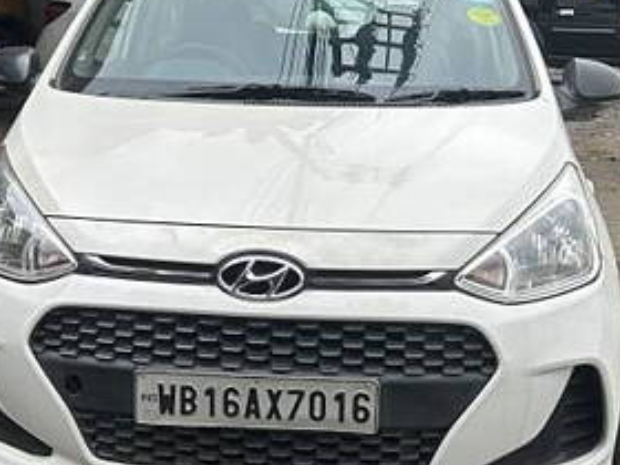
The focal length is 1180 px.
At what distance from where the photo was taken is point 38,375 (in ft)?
9.10

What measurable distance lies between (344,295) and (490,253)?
38 cm

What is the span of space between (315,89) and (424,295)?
1.17 metres

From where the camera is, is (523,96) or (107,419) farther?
(523,96)

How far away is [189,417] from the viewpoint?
8.95ft

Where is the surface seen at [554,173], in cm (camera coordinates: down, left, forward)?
(-15, -65, 320)

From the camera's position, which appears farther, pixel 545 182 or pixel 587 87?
pixel 587 87

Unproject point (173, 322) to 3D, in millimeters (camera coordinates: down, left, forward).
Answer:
(207, 314, 2705)

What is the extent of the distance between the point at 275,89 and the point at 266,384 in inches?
49.9

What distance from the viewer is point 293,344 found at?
2.70 metres

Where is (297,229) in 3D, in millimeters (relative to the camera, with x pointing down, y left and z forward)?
(-7, 29, 2793)

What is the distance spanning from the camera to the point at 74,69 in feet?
12.6

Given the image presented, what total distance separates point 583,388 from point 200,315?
958 mm

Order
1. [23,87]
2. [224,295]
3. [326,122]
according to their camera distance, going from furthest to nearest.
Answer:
[23,87]
[326,122]
[224,295]

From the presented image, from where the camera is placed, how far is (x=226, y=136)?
327 centimetres

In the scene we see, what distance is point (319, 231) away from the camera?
2.79 meters

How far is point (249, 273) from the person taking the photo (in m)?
2.70

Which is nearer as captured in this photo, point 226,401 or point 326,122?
point 226,401

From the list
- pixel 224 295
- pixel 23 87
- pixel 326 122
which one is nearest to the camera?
pixel 224 295

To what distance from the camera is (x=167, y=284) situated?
2720mm

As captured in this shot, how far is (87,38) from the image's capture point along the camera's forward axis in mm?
3998

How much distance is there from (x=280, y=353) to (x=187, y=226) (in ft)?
1.25

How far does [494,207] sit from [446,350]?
43 cm
